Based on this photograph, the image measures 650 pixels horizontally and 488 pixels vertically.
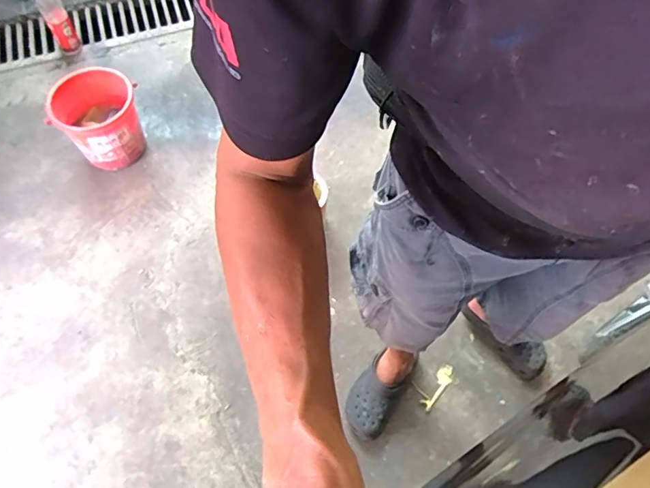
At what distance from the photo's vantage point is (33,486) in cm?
108.0

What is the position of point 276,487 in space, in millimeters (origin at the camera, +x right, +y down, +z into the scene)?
(-29, 144, 287)

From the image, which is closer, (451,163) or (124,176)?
(451,163)

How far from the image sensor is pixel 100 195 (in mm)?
1477

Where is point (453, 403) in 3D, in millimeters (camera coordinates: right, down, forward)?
(316, 392, 1219)

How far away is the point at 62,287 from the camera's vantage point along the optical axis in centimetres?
130.7

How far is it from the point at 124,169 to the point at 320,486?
1.450 metres

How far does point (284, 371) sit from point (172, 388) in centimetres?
100.7

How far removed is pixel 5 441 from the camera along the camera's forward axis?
1126 millimetres

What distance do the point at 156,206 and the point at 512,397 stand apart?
3.654 ft

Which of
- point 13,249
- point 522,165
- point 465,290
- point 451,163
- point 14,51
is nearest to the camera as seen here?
point 522,165

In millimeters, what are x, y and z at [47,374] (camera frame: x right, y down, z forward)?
(-705, 332, 1211)

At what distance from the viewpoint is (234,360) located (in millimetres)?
1247

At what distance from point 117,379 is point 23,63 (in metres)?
1.332

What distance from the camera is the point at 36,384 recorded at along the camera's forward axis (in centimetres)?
119.7

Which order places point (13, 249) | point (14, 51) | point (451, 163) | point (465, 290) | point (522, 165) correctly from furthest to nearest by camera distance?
point (14, 51), point (13, 249), point (465, 290), point (451, 163), point (522, 165)

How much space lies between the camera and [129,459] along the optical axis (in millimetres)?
1123

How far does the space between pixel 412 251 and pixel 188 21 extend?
6.059ft

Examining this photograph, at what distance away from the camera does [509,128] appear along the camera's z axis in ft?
1.008

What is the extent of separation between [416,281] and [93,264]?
106.5 cm

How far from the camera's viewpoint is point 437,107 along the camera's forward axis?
32.0 centimetres

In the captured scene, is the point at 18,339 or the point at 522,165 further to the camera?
the point at 18,339

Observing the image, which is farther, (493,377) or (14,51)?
(14,51)
